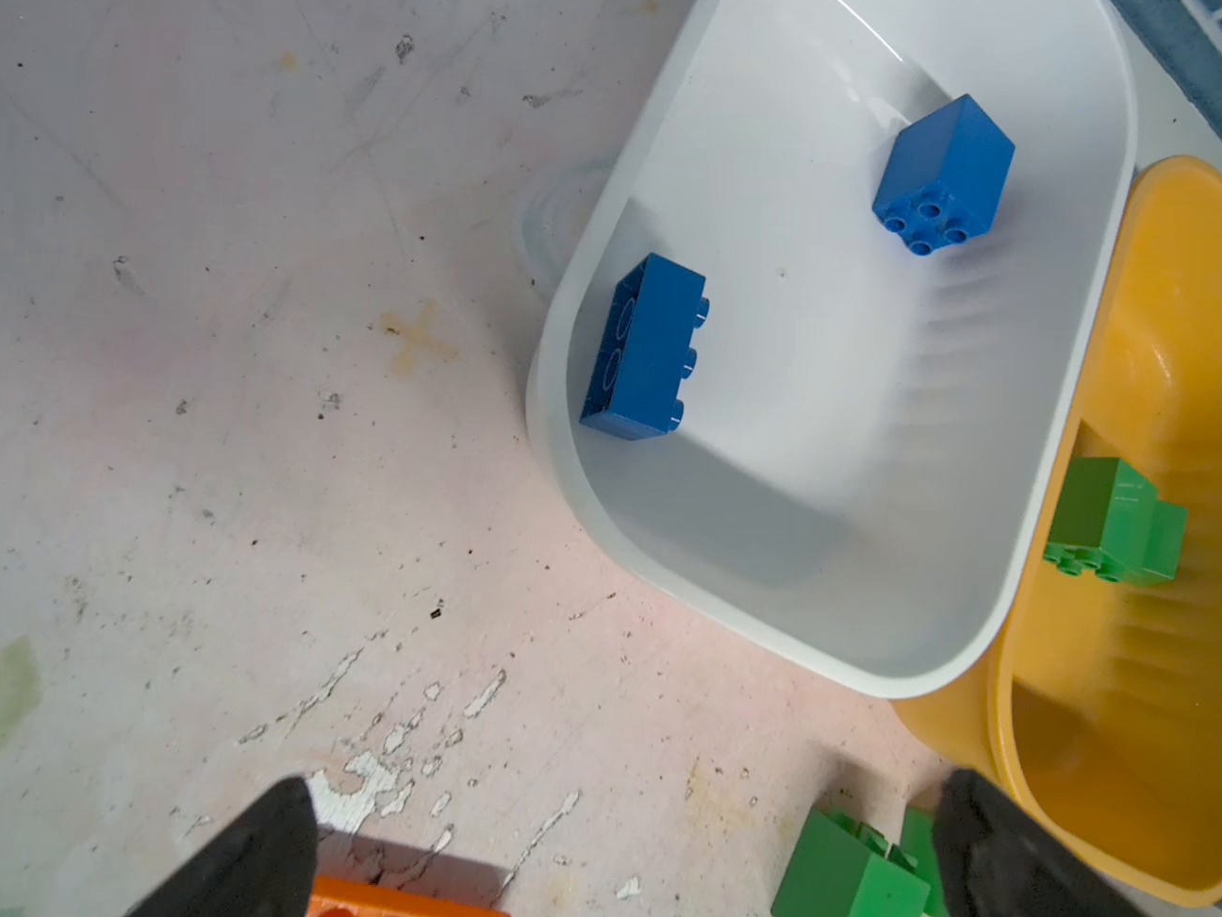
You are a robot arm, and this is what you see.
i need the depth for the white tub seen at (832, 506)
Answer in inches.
Around 9.6 inches.

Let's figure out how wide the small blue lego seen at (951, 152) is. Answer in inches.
I'd put it at 1.7 inches.

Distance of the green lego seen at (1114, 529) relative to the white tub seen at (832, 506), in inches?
About 4.8 inches.

